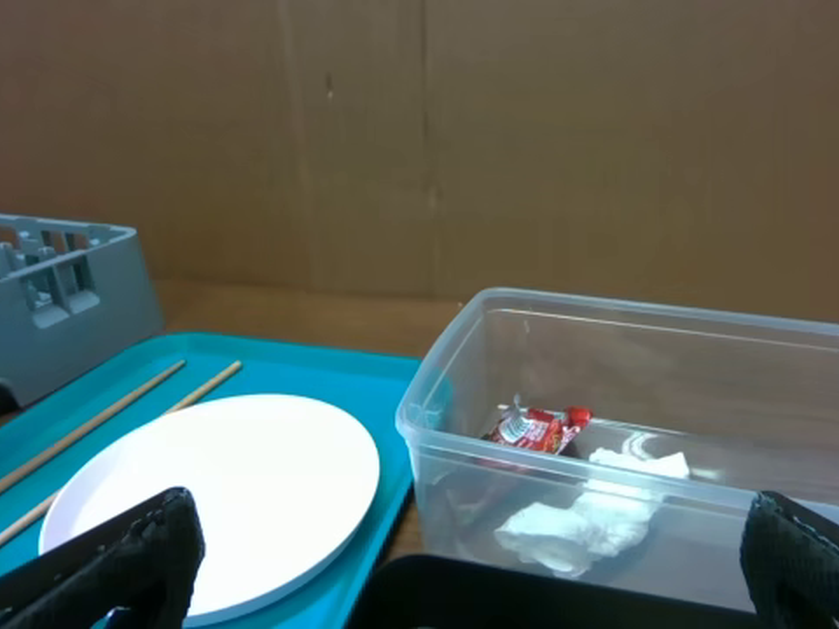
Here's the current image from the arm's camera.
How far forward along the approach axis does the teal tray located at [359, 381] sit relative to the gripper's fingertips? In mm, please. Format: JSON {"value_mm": 340}
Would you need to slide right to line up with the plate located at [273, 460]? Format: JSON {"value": false}
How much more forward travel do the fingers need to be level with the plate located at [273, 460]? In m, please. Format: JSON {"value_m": 0.229}
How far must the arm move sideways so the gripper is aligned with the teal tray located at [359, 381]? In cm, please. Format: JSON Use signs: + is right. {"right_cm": -9.5}
